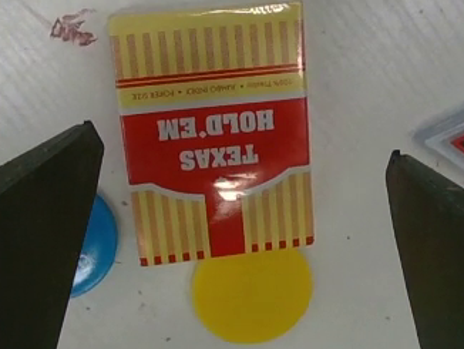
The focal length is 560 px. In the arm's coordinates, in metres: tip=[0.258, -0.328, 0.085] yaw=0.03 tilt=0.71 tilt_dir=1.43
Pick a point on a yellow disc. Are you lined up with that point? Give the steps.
Yellow disc: pixel (249, 298)
Where the gripper would land if it went straight down: (218, 128)
Offset right in the image ≈ 0.013 m
Offset up in the image ≈ -0.076 m
Image right, in the arm's axes = (cos(yaw), sin(yaw)) = (cos(0.03), sin(0.03)) = (1.000, 0.030)
Image up, in the arm's axes = (-sin(yaw), cos(yaw)) = (-0.030, 1.000)
Move = offset right * image right + offset up * image up = 0.013 * (1.000, 0.030) + (-0.076) * (-0.030, 1.000) = (0.015, -0.076) m
Goal = tip + move = (0.258, -0.328) + (0.015, -0.076) = (0.273, -0.404) m
Distance to move = sqrt(0.015^2 + (-0.076)^2) = 0.077 m
Lined up (within 0.02 m)? 0.077 >= 0.02, so no
